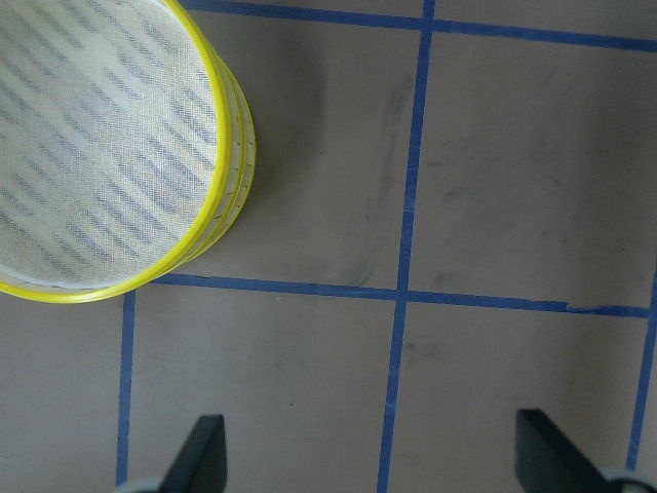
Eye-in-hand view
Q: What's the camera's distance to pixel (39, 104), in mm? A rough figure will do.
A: Close to 325 mm.
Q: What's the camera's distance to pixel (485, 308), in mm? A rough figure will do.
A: Close to 433 mm.
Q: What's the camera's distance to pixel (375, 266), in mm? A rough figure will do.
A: Close to 427 mm.
